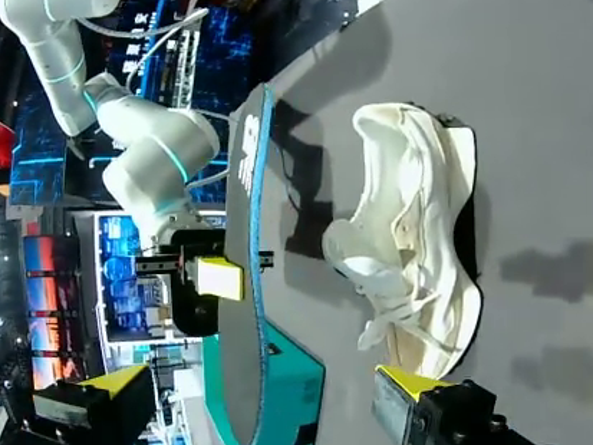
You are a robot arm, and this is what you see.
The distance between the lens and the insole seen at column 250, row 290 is 18 cm.
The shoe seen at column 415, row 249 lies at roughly 23 cm from the camera.
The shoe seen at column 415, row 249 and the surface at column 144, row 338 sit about 605 cm from each other.
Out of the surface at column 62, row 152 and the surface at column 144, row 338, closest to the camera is the surface at column 62, row 152.
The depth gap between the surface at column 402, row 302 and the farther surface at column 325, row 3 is 154 cm.
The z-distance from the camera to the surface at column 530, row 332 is 20 cm.
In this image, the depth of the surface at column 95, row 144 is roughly 204 cm.
